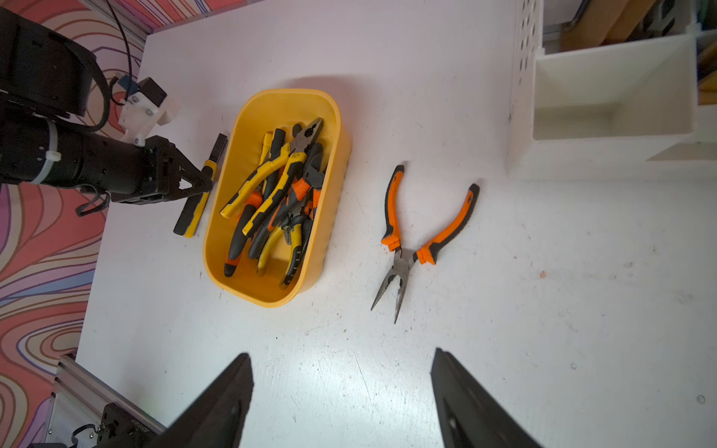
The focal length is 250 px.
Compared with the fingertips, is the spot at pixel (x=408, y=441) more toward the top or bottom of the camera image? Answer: bottom
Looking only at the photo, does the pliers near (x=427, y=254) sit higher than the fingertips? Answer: yes
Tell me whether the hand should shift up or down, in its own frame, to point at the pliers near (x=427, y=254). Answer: down
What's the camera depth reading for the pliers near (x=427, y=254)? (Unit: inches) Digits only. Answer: 10.7
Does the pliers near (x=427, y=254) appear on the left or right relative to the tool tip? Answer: right
